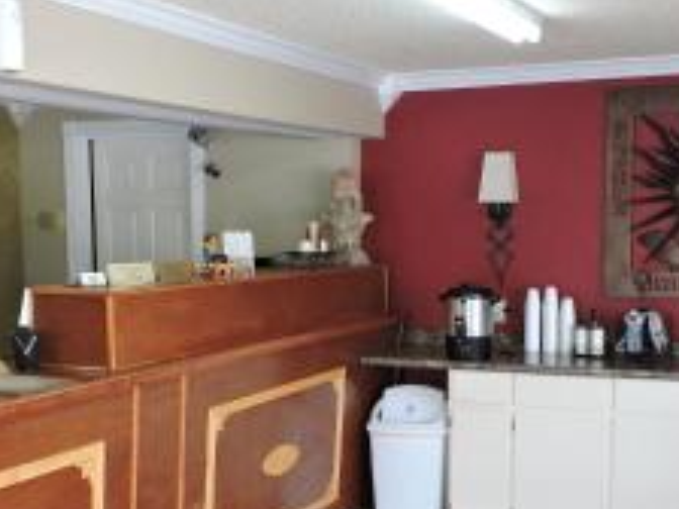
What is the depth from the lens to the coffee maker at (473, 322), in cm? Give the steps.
Edges: (469, 284), (469, 360)
True size across the view: about 35.1 cm
Size in the image = 360 - 284 = 76 px
Focal length: about 1120 px
Depth = focal length * true size / size in the image = 1120 * 35.1 / 76 = 517.3 cm
